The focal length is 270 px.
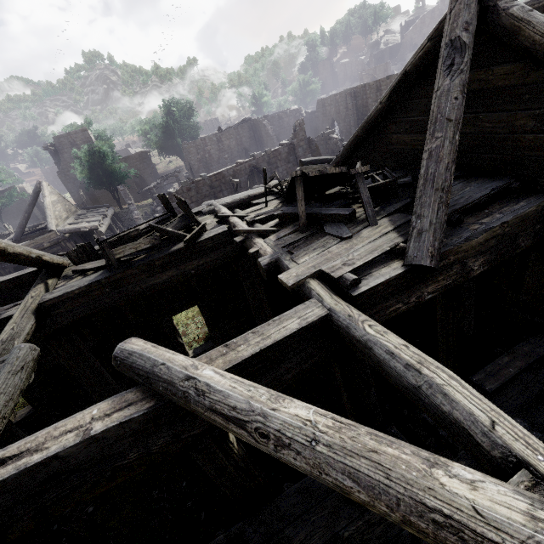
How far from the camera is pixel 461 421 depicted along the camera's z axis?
82.4 inches

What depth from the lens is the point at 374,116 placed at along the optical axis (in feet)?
23.1

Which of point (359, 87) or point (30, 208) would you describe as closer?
point (30, 208)

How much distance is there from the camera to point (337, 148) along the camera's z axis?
85.4 ft

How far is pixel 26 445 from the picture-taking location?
2.86 m

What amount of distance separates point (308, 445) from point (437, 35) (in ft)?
22.9

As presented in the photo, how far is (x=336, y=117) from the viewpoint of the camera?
3750 cm

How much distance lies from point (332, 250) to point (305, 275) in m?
0.75

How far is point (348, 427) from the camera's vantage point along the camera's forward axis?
190 cm

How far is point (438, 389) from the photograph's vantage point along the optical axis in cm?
227

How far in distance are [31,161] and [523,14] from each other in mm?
108734

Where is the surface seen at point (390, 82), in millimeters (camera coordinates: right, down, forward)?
(12492, -20015, 28656)

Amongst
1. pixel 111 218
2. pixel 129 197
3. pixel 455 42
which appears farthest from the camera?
pixel 129 197

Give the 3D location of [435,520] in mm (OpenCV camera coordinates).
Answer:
(874, 1328, 1453)

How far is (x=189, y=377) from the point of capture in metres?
2.67

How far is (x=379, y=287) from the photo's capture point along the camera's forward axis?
3773 millimetres

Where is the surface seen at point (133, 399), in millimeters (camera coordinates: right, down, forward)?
(-1569, 1434, 3070)

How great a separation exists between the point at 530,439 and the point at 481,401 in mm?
321

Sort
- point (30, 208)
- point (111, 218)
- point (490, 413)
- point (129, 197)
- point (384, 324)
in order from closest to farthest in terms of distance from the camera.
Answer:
1. point (490, 413)
2. point (384, 324)
3. point (30, 208)
4. point (111, 218)
5. point (129, 197)

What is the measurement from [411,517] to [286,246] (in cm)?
415

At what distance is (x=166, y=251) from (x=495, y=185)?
22.0 ft

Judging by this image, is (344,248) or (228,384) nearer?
(228,384)

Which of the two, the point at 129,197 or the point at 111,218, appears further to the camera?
the point at 129,197
